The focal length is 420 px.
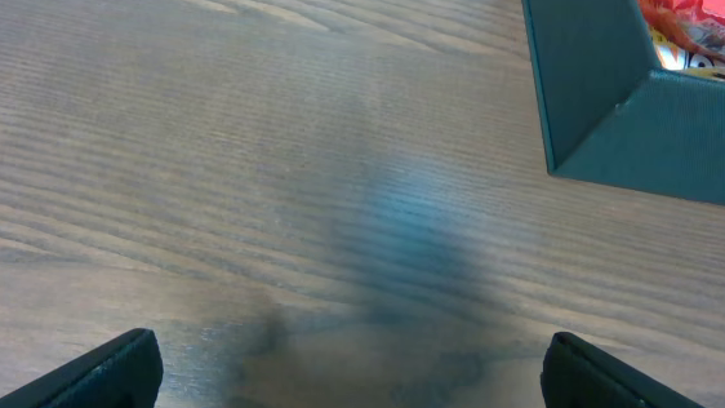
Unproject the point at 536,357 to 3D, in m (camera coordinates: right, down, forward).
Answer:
(0.078, 0.069, 0.190)

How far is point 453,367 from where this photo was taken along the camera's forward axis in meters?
0.18

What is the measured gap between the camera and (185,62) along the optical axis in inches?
9.50

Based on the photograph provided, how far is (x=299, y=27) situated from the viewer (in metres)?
0.27

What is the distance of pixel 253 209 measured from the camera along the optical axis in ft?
0.66

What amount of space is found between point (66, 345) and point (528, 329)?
0.648 ft

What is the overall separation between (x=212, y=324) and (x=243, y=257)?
1.26 inches

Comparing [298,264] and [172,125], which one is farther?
[172,125]

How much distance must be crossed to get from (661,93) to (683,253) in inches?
3.93

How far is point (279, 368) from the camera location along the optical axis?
0.557ft

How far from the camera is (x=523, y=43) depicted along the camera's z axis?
0.30 m

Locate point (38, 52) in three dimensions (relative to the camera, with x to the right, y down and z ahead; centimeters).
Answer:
(-18.3, -8.6, 22.8)

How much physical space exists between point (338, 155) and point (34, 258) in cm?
14.7

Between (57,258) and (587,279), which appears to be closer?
(57,258)

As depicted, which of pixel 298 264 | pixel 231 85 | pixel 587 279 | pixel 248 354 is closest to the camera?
pixel 248 354

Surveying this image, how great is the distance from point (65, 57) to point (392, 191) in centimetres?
19.9

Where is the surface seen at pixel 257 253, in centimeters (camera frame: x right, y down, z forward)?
(-4.9, 2.3, 19.2)

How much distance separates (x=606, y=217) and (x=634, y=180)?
0.03m

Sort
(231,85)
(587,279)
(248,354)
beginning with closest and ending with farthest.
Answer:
(248,354) < (587,279) < (231,85)

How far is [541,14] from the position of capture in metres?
0.29

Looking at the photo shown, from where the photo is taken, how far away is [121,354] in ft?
0.26

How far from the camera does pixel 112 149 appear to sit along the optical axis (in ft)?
0.68

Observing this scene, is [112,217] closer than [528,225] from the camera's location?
Yes
